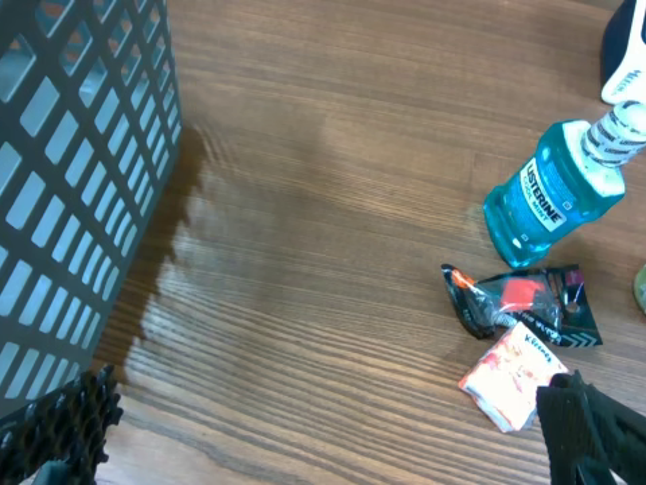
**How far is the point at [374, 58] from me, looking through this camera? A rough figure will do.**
51 cm

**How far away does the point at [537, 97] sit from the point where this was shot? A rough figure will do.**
50 cm

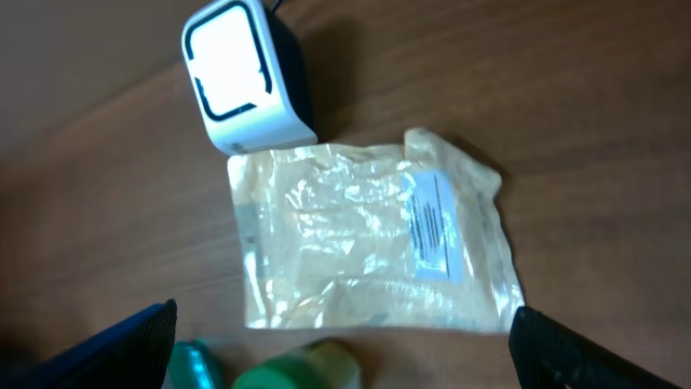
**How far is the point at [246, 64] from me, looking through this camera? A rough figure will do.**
28 cm

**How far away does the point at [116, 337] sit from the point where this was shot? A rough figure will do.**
7 cm

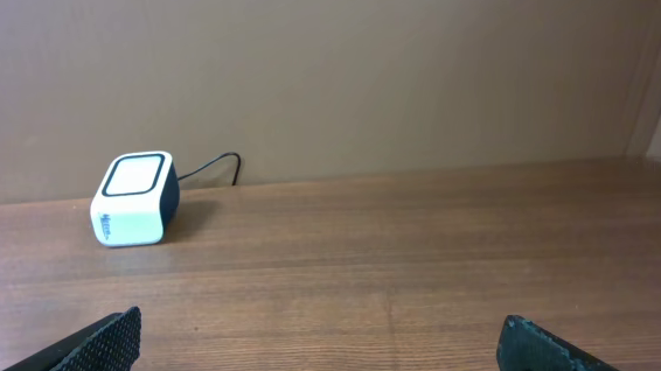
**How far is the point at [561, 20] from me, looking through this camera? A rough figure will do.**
55 cm

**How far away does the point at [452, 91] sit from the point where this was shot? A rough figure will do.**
59 cm

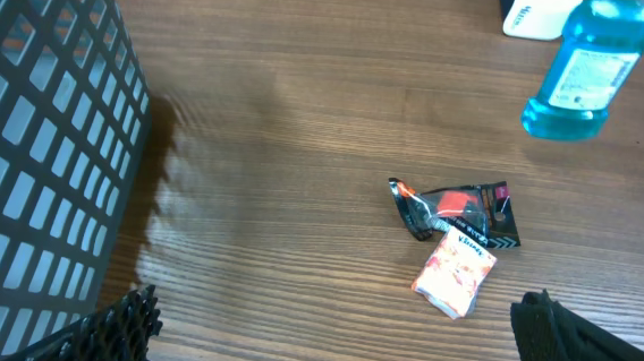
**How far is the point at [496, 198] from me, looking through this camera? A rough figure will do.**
39 cm

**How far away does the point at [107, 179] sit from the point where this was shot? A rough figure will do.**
32 cm

